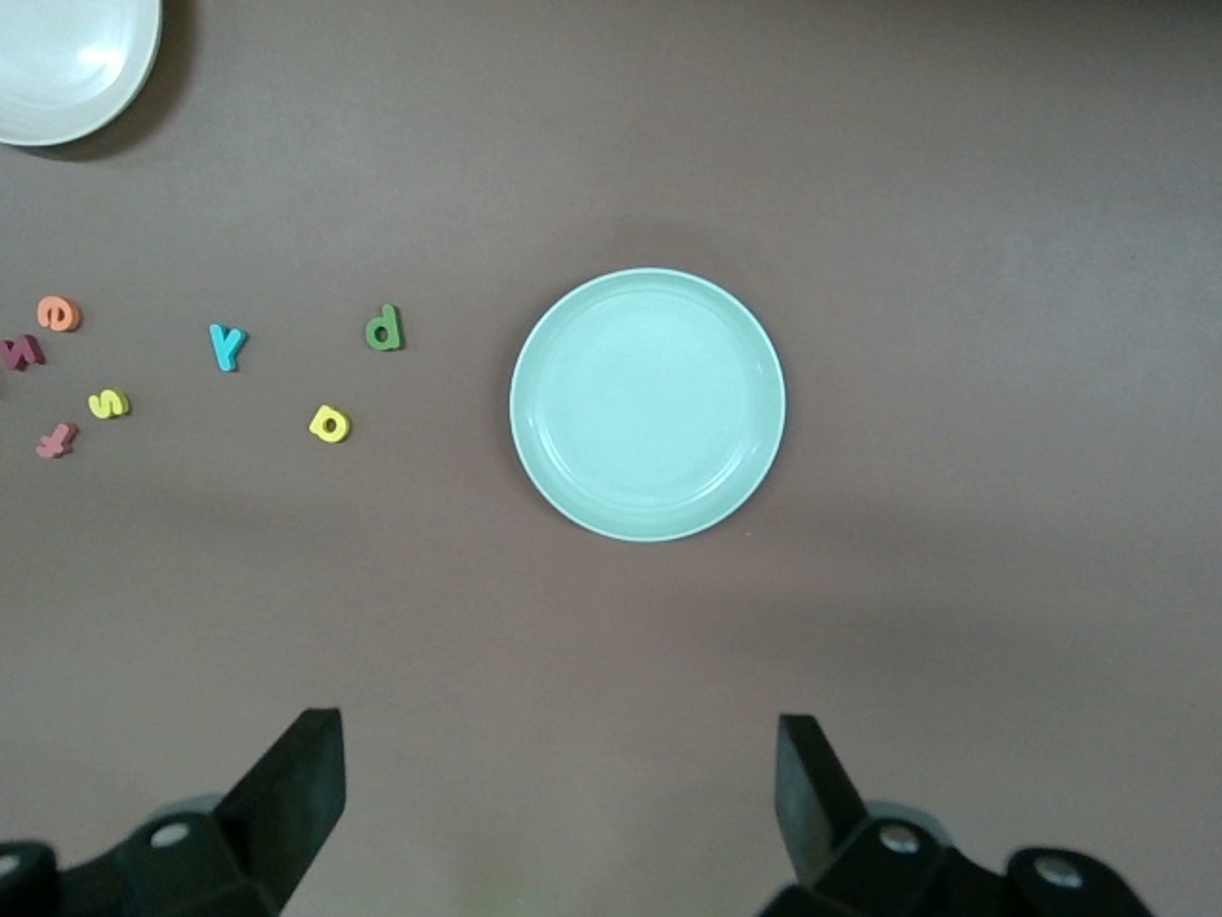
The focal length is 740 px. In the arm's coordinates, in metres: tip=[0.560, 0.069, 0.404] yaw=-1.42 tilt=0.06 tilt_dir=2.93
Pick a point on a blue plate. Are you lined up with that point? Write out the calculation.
Blue plate: at (646, 396)
Spot straight below the gripper: (607, 448)
Gap right in the picture ~ 0.029 m
Gap up in the picture ~ 0.039 m
Picture right, in the arm's axes = (cos(yaw), sin(yaw)) = (cos(-1.42), sin(-1.42)) = (0.150, -0.989)
Picture up, in the arm's axes = (-sin(yaw), cos(yaw)) = (0.989, 0.150)
Move = gap right * picture right + gap up * picture up = 0.029 * (0.150, -0.989) + 0.039 * (0.989, 0.150) = (0.043, -0.023) m
Goal = tip + move = (0.560, 0.069) + (0.043, -0.023) = (0.603, 0.046) m
Length of the move = sqrt(0.043**2 + (-0.023)**2) = 0.049 m
Lined up (within 0.02 m)? 0.049 >= 0.02, so no
